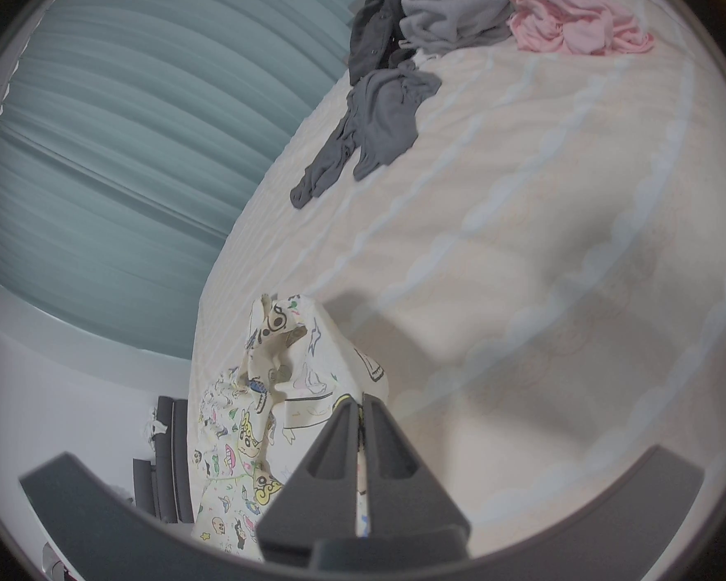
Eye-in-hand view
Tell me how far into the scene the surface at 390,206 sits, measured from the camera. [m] about 0.201 meters
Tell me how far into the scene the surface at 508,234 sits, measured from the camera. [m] about 0.116 meters
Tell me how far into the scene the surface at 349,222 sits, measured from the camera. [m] about 0.240 meters
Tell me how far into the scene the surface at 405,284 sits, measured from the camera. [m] about 0.159 meters
